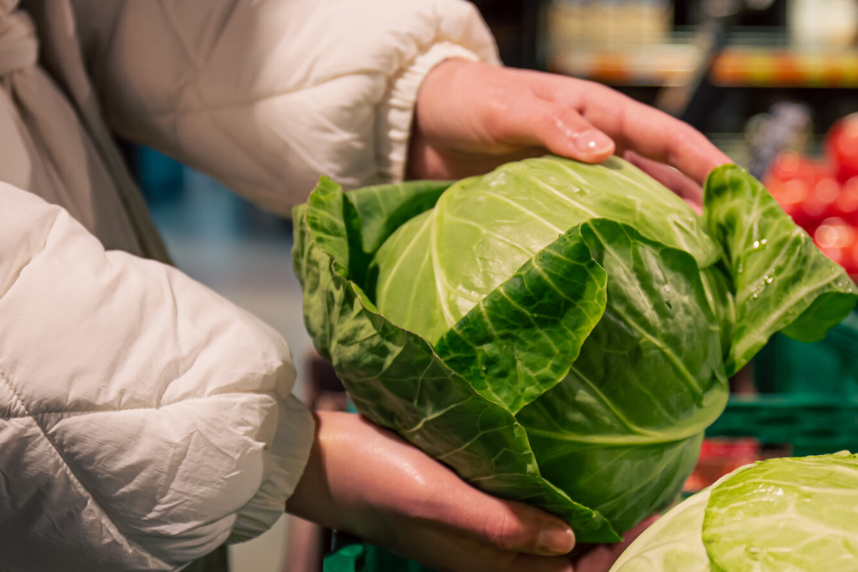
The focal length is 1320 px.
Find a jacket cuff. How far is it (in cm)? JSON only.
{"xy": [278, 471], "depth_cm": 68.4}
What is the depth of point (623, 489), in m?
0.706
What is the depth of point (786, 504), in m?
0.607
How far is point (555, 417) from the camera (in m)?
0.679
